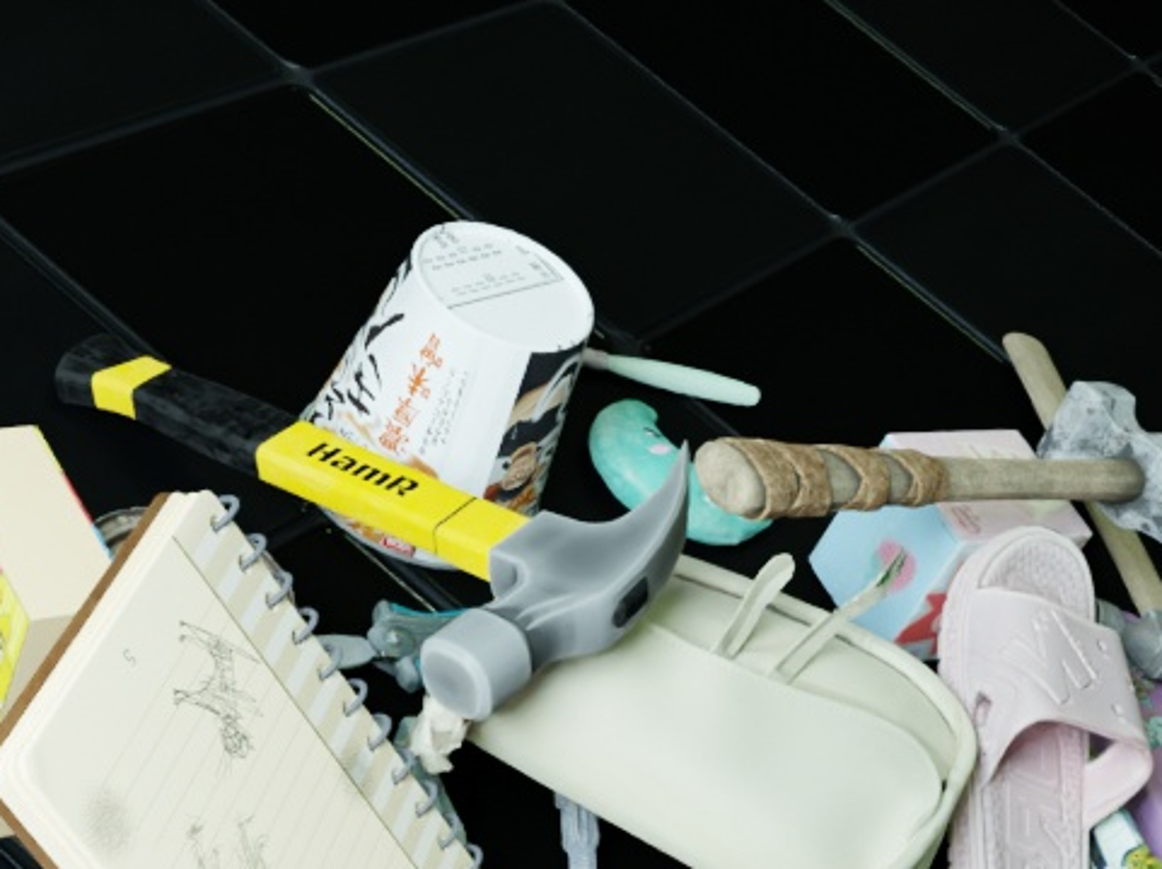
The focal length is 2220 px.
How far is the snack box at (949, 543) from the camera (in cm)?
113.5
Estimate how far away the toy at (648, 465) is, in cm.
113.2
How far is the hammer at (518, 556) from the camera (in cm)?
93.8
